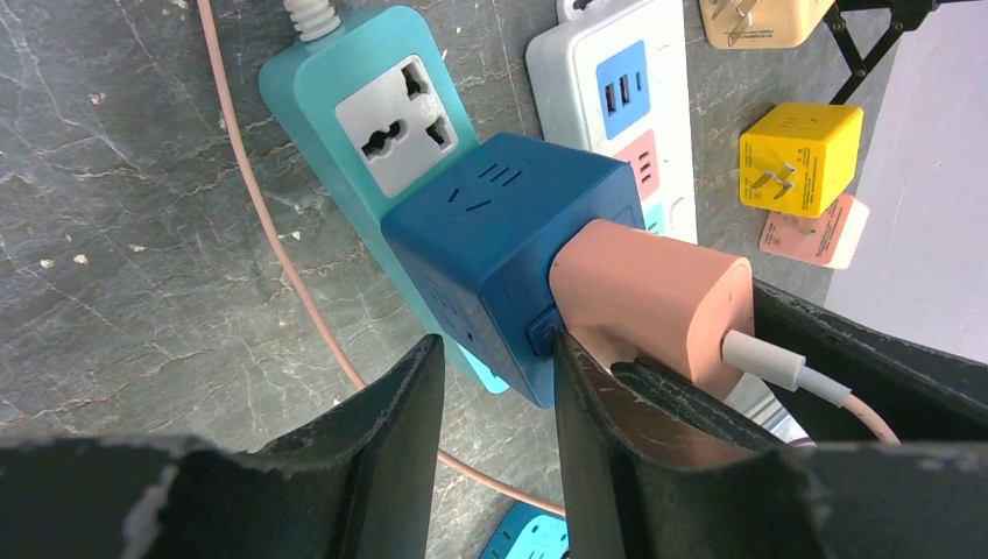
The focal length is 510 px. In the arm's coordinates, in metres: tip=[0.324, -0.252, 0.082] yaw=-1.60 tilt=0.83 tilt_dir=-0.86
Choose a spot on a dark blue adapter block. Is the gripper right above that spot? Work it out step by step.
Dark blue adapter block: at (478, 232)
Spot straight below the gripper: (495, 344)
Gap right in the picture ≈ -0.003 m
Gap up in the picture ≈ 0.034 m
Picture right, in the arm's axes = (cos(yaw), sin(yaw)) = (cos(-1.60), sin(-1.60)) = (-0.029, -1.000)
Picture up, in the arm's axes = (-sin(yaw), cos(yaw)) = (1.000, -0.029)
Move = gap right × picture right + gap up × picture up = -0.003 × (-0.029, -1.000) + 0.034 × (1.000, -0.029) = (0.034, 0.002) m
New position = tip + move = (0.324, -0.252) + (0.034, 0.002) = (0.358, -0.250) m
Length of the move = √(0.034² + 0.002²) = 0.034 m
Lined up (within 0.02 m)? 0.034 ≥ 0.02, so no
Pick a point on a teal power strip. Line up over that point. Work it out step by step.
Teal power strip: at (358, 90)
Spot straight below the gripper: (495, 344)
Gap right in the picture ≈ -0.015 m
Gap up in the picture ≈ 0.071 m
Picture right, in the arm's axes = (cos(yaw), sin(yaw)) = (cos(-1.60), sin(-1.60)) = (-0.029, -1.000)
Picture up, in the arm's axes = (-sin(yaw), cos(yaw)) = (1.000, -0.029)
Move = gap right × picture right + gap up × picture up = -0.015 × (-0.029, -1.000) + 0.071 × (1.000, -0.029) = (0.071, 0.013) m
New position = tip + move = (0.324, -0.252) + (0.071, 0.013) = (0.395, -0.239) m
Length of the move = √(0.071² + 0.013²) = 0.072 m
Lined up before the move (within 0.02 m)? 0.072 ≥ 0.02, so no
